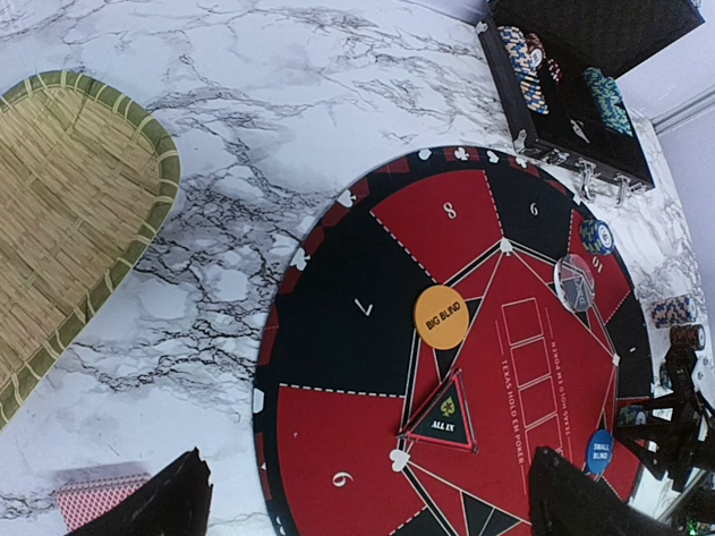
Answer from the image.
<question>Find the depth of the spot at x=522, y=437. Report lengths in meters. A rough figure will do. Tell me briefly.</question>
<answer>Looks like 0.28 m.</answer>
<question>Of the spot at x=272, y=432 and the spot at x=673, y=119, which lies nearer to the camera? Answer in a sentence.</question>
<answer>The spot at x=272, y=432 is closest.</answer>
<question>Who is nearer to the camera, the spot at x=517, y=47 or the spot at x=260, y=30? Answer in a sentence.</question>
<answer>That would be the spot at x=260, y=30.</answer>
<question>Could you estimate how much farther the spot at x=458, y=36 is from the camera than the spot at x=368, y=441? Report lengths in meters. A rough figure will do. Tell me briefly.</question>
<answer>Around 0.16 m deeper.</answer>
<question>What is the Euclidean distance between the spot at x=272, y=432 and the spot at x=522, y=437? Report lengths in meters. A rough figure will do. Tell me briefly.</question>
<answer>roughly 0.21 m</answer>
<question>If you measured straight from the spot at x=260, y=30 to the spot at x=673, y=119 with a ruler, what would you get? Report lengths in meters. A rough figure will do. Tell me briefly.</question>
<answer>About 0.88 m.</answer>
